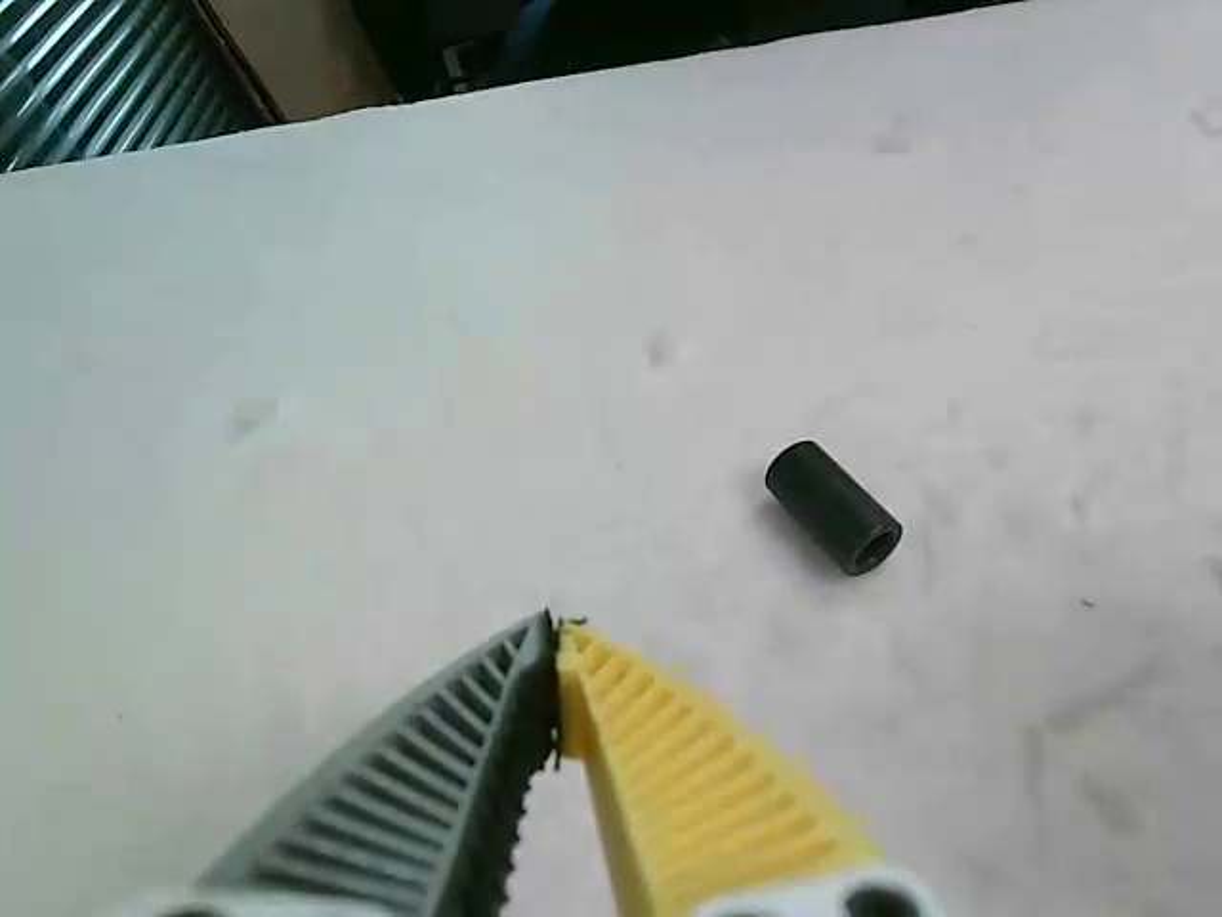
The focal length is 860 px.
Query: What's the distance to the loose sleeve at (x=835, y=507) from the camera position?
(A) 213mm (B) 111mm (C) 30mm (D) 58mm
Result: A
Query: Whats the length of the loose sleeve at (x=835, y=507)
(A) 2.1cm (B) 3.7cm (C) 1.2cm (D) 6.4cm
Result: B
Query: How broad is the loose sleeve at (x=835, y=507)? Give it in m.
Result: 0.018m
